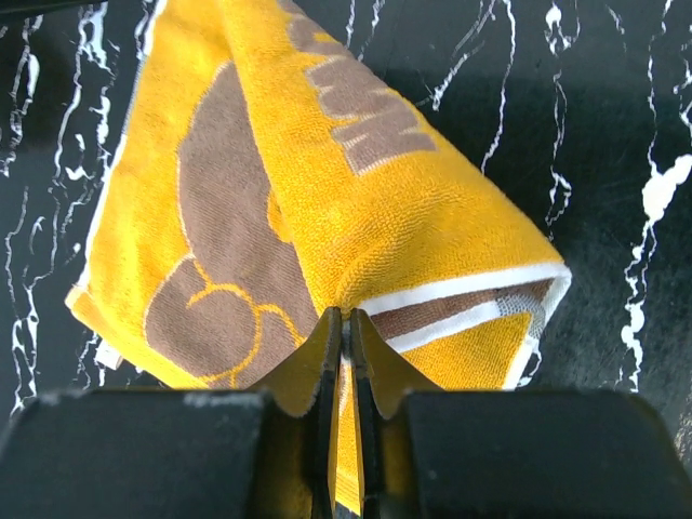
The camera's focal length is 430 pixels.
Could you estimate how far the surface at (540, 335) is from the camera (cm)?
Answer: approx. 17.4 cm
Could you estimate how far the surface at (376, 287) is from the camera (cm)?
Answer: approx. 15.0 cm
Could you estimate how far the surface at (635, 211) is from the camera (cm)?
Answer: approx. 17.1 cm
Could you estimate how far the surface at (630, 103) is from the camera (cm)?
Answer: approx. 17.0 cm
Could you estimate how far the surface at (434, 23) is from the camera (cm)?
Answer: approx. 19.4 cm
Could you estimate how far the surface at (5, 233) is from the camera (cm)?
Answer: approx. 29.6 cm
Report the depth value at the surface at (446, 306). (in cm)
Answer: approx. 16.3 cm
I need the actual distance from the surface at (540, 335) to the surface at (5, 233), not the on-screen one. (in cm)
Answer: approx. 34.8 cm
